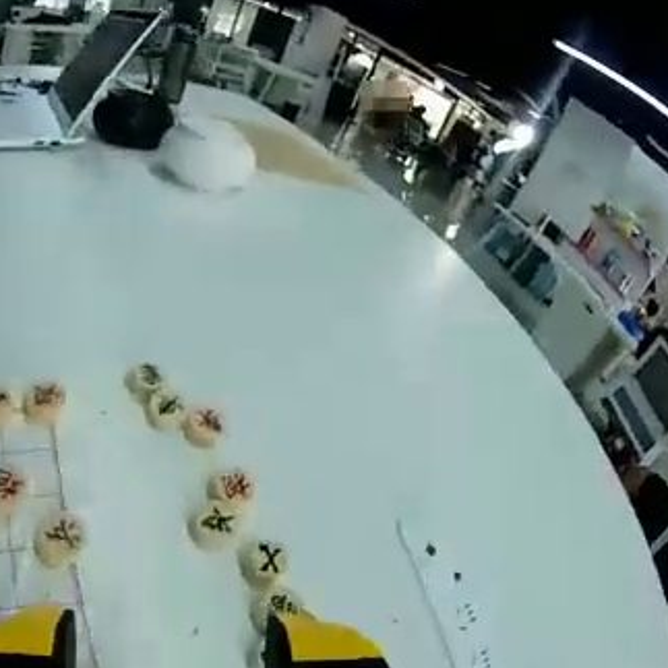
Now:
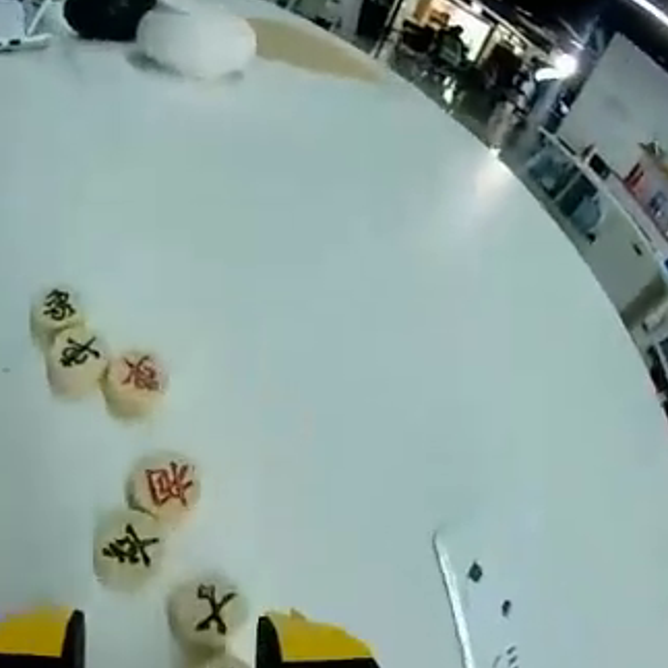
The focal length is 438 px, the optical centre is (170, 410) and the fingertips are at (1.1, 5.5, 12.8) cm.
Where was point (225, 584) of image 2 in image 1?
[276, 544]
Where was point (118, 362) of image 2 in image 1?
[195, 413]
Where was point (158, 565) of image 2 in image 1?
[235, 531]
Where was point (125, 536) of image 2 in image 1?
[213, 515]
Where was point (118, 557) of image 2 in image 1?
[210, 527]
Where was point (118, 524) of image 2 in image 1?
[206, 509]
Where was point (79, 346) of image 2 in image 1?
[169, 401]
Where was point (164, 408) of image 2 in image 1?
[226, 442]
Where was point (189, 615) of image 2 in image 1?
[255, 560]
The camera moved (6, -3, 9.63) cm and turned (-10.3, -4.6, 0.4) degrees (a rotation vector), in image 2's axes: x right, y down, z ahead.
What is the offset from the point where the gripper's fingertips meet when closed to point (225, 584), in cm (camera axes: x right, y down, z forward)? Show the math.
Same point in image 1: (276, 544)
Lens distortion: small
With the camera's turn undone = (276, 544) rotated by (10.3, 4.6, -0.4) degrees = (310, 463)
Shift in y = 463 - 584 = -121 px
Pixels from centre = 463 - 410 = 53 px
Depth = (focal length * move down - pixels from centre * move ahead) / shift = (438 * (-3) - 53 * 9.63) / (-121) = (-1314 - 510.39) / (-121) = -1824.39 / (-121) = 15.1 cm
Right of the camera ≈ 2.0 cm
Down from the camera ≈ 6.4 cm
From the fingertips = (right, down, depth) - fingertips = (2.0, 6.4, 15.1) - (1.1, 5.5, 12.8) = (0.9, 0.9, 2.3) cm
Would the fingertips close on that exact spot? no
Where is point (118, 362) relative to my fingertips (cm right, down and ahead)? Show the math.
Same point in image 1: (195, 413)
Lens distortion: small
With the camera's turn undone = (195, 413) rotated by (10.3, 4.6, -0.4) degrees = (231, 333)
Shift in x = 231 - 118 = 113 px
Pixels from centre = 231 - 170 = 61 px
Depth = (focal length * move right - pixels from centre * move ahead) / shift = (438 * 6 - 61 * 9.63) / 113 = (2628 - 587.43) / 113 = 2040.57 / 113 = 18.1 cm
Right of the camera = (x - centre x) * depth / focal length = (118 - 170) * 18.1 / 438 = -2.1 cm
Down from the camera = (y - centre y) * depth / focal length = (362 - 410) * 18.1 / 438 = -2.0 cm
From the fingertips = (right, down, depth) - fingertips = (-2.1, -2.0, 18.1) - (1.1, 5.5, 12.8) = (-3.2, -7.5, 5.3) cm
Would the fingertips close on that exact spot? no
